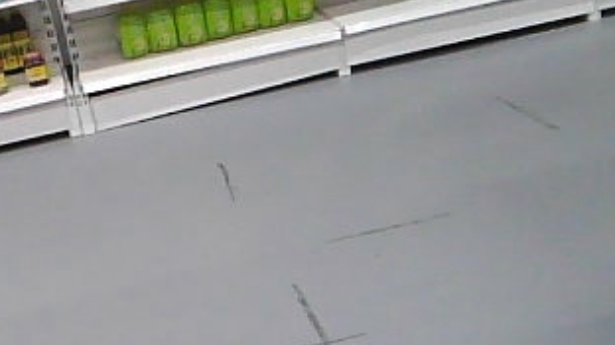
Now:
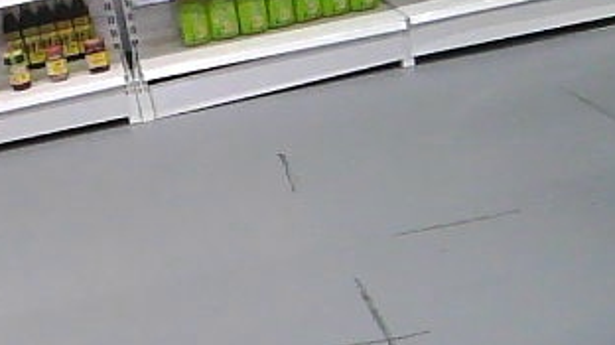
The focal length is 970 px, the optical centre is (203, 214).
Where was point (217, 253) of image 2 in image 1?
[158, 263]
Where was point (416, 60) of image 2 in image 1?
[352, 69]
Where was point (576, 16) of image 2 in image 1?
[505, 24]
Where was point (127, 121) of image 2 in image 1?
[67, 134]
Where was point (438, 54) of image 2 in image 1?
[373, 63]
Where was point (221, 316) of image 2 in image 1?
[162, 325]
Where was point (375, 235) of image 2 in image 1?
[312, 241]
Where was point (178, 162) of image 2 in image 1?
[119, 174]
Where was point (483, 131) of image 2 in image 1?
[417, 137]
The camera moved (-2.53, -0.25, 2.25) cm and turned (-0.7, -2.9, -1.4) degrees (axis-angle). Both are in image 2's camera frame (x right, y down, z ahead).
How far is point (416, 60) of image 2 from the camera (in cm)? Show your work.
In image 1: (352, 69)
Lens distortion: small
Without the rotation = (352, 69) rotated by (0.7, 2.9, 1.4) degrees = (407, 60)
Disparity in x = 407 - 416 = -9 px, too small to triangulate
Estimated depth ≈ 334.3 cm
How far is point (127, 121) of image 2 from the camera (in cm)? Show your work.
In image 1: (67, 134)
Lens distortion: small
Without the rotation = (67, 134) rotated by (0.7, 2.9, 1.4) degrees = (119, 120)
Disparity in x = 119 - 127 = -8 px, too small to triangulate
Estimated depth ≈ 330.4 cm
